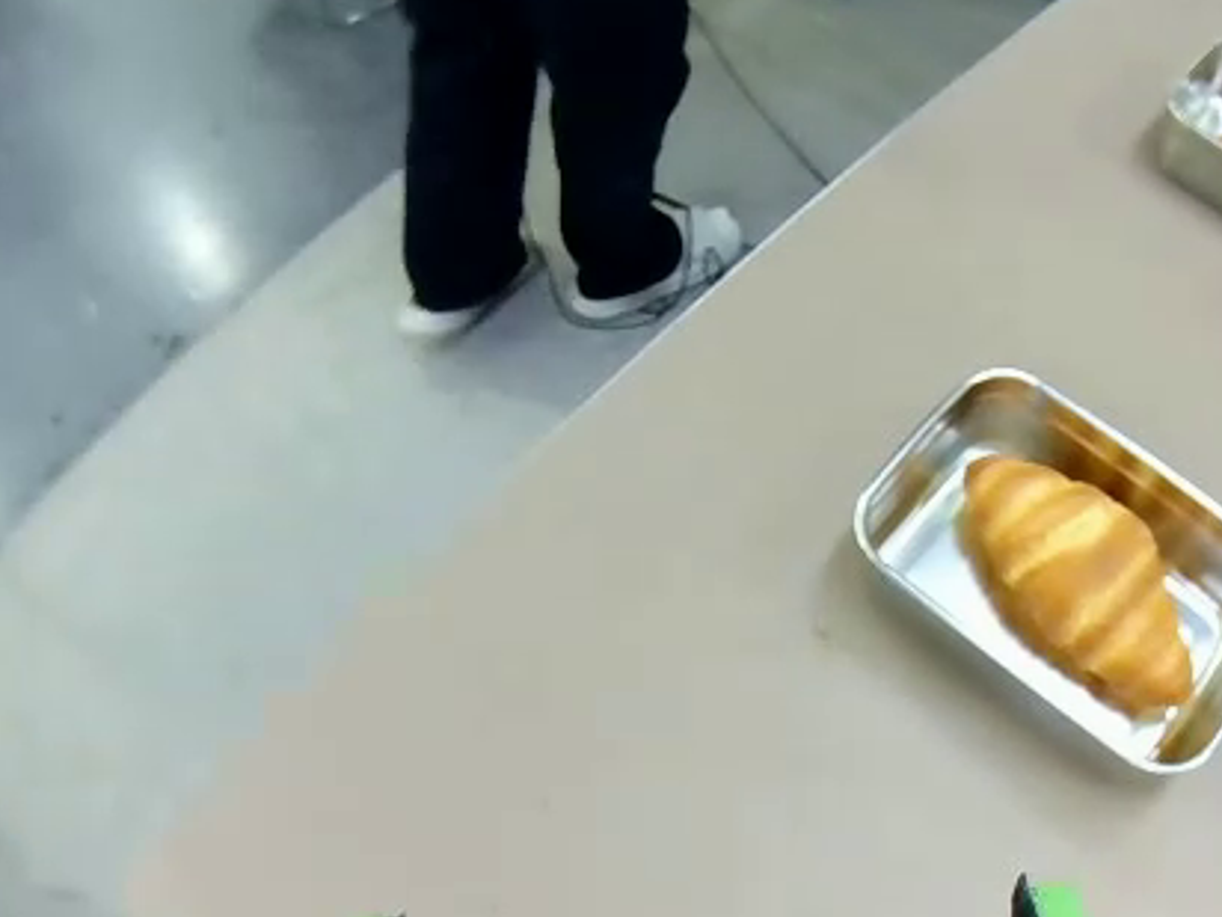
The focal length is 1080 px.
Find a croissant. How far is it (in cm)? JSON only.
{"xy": [1069, 565], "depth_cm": 45.6}
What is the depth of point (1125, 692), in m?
0.458
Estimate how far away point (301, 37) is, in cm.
203.3
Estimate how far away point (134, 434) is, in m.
1.652
